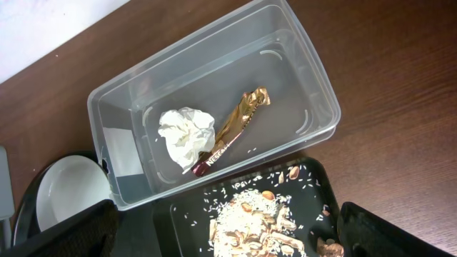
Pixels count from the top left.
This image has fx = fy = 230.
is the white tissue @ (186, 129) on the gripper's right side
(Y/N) N
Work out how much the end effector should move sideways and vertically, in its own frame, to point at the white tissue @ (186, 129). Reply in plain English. In the gripper's frame, pointing the fingers straight at the white tissue @ (186, 129) calls for a shift of 62 mm to the left and 78 mm down.
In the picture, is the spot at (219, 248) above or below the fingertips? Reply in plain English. The spot at (219, 248) appears below the fingertips in the picture.
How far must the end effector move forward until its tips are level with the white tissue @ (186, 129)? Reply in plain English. Moving straight along its axis, the tool tip reaches the level of the white tissue @ (186, 129) after 250 mm.
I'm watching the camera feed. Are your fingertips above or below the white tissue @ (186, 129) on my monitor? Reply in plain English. The fingertips appear below the white tissue @ (186, 129) in the photo.
